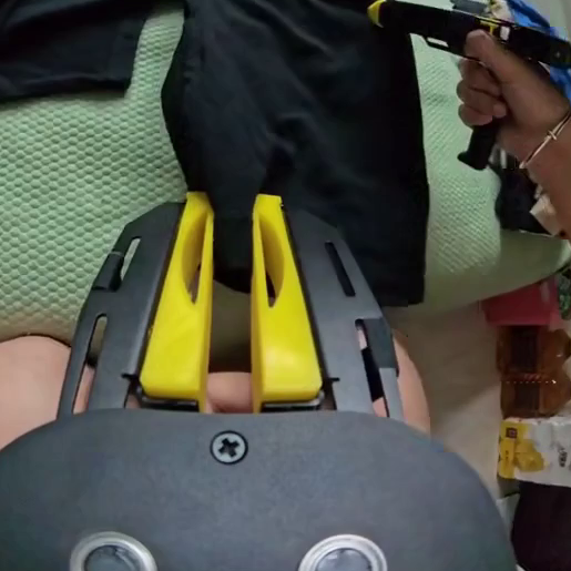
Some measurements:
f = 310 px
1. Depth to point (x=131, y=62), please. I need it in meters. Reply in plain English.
About 0.200 m.
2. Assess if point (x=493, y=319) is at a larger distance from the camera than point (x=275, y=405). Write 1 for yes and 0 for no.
1
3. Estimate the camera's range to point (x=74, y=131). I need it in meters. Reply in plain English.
Somewhere near 0.187 m.
